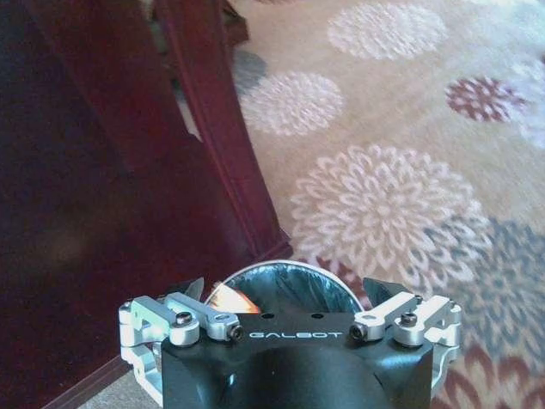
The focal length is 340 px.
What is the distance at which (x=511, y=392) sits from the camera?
1.784ft

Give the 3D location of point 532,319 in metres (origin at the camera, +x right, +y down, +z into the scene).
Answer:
(0.474, 0.210, 0.613)

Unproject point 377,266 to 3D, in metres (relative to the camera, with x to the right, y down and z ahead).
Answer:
(0.218, 0.129, 0.698)

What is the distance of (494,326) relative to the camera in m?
0.611

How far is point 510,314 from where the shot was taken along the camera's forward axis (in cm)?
62.1

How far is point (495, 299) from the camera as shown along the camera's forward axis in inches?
25.11

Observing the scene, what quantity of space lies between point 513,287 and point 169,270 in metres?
0.667

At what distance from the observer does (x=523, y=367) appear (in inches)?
22.29

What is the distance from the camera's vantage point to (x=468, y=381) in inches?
21.92

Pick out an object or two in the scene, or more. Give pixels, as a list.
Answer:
- bin [279,277]

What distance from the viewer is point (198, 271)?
2.167 ft

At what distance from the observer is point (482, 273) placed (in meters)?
0.668
